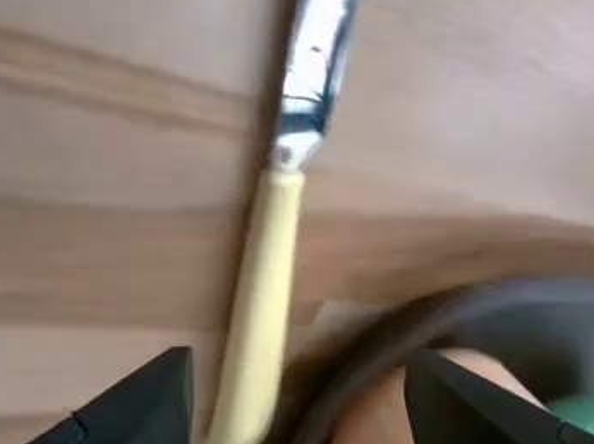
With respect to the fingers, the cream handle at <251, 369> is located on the left.
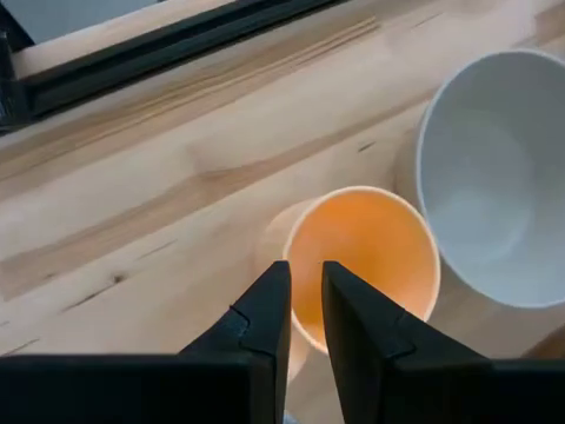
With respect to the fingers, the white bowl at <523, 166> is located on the right.
